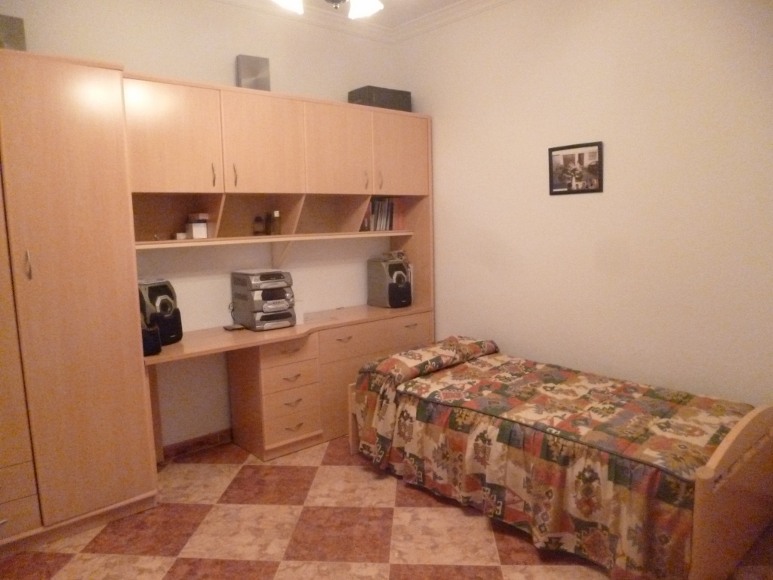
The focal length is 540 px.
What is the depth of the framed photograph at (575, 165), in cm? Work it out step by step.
Edge pixels: (548, 168), (603, 168)
Physical span ≈ 30.1 cm
Span in the image = 603 - 548 = 55 px
Distance from the camera = focal length · physical span / span in the image = 540 · 30.1 / 55 = 295.5 cm
